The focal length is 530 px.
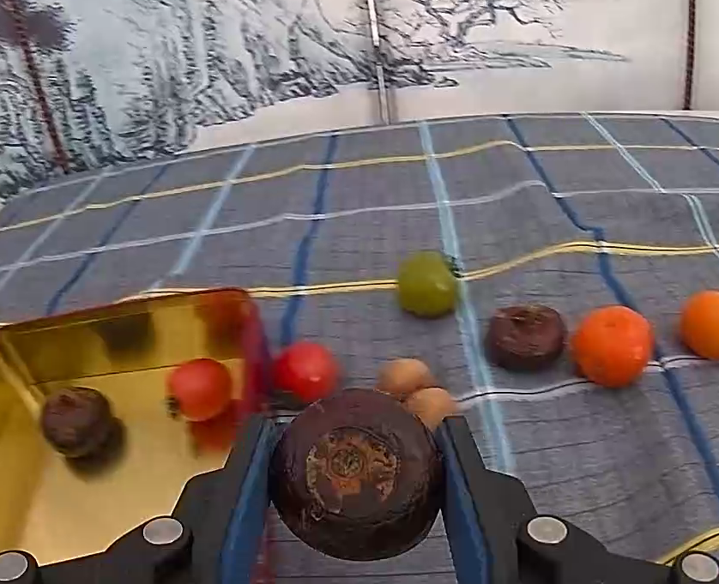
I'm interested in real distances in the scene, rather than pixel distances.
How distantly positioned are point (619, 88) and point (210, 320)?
71.8 centimetres

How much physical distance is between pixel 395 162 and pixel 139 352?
326mm

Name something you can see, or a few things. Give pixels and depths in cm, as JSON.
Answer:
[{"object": "dark round fruit", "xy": [356, 468], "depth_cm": 9.7}]

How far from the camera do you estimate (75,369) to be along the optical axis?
0.290m

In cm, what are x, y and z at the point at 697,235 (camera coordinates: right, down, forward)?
(25.8, -4.4, 34.3)

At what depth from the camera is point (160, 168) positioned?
61.1 centimetres

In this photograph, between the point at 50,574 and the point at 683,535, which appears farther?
the point at 683,535

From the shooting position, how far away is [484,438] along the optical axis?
230mm

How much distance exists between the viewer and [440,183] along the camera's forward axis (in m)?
0.461

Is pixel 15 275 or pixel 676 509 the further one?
pixel 15 275

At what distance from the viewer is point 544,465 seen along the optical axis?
0.701 ft

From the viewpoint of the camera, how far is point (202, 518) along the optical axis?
0.259 ft

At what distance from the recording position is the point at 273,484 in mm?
102

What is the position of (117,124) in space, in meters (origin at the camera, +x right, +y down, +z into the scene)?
(-0.355, -0.247, 0.694)

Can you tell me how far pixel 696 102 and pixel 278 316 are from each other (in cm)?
78.2

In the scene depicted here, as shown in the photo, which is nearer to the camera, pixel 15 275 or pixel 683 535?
pixel 683 535

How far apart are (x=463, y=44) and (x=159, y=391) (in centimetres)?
62.7

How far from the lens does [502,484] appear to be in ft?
0.290
